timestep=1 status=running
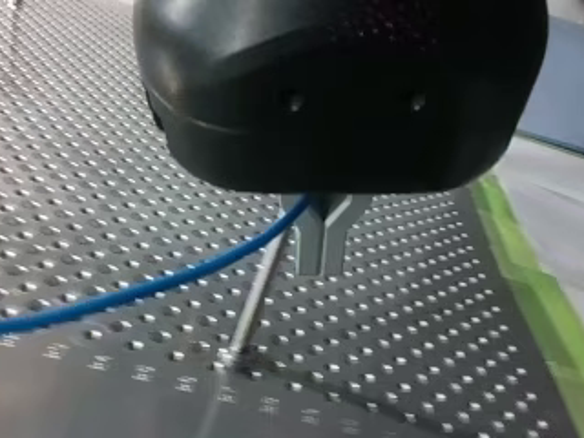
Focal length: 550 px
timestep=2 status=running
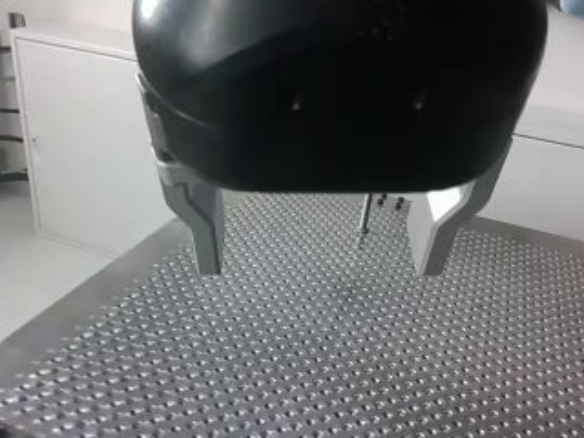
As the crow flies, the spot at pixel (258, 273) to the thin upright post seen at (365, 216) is 8.1 inches.
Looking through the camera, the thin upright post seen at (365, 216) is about 31.9 inches away.
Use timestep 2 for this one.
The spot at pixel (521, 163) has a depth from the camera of 51.3 inches.
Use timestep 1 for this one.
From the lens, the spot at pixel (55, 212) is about 13.1 inches away.
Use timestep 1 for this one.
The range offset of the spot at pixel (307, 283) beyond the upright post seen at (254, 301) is 3.6 inches.
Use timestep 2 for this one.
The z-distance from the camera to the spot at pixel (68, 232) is 76.0 inches.
